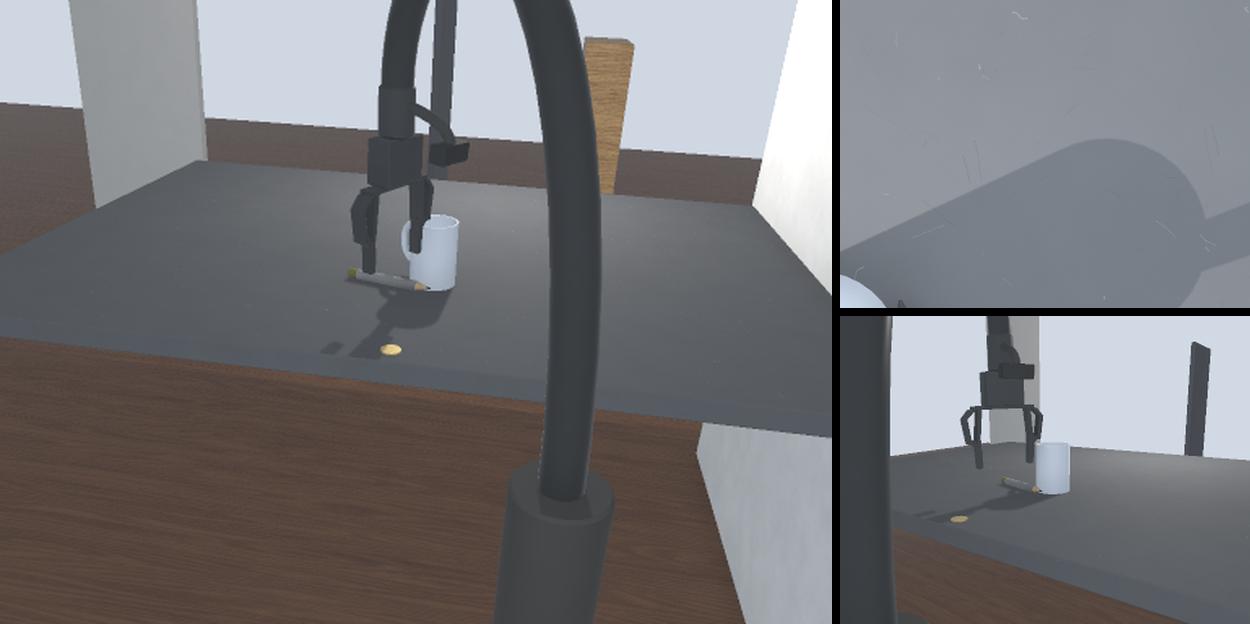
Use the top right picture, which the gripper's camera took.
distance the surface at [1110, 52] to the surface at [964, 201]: 8 cm.
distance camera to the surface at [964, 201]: 21 cm.
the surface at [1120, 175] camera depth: 21 cm.
